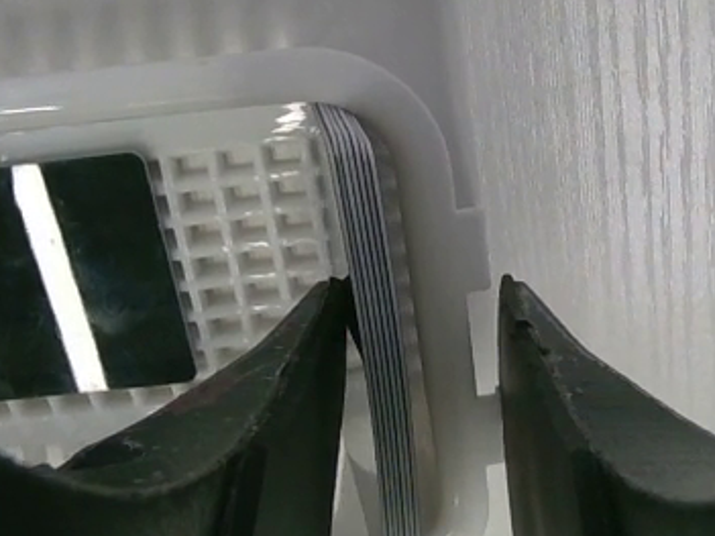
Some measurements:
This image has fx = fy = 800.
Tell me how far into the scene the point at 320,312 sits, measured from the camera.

12.6 cm

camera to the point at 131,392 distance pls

18.3 cm

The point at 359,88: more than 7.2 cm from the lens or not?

yes

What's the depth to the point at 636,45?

14.9 cm

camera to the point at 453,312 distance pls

16.7 cm

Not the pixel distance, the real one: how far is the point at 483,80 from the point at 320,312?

6.0 cm

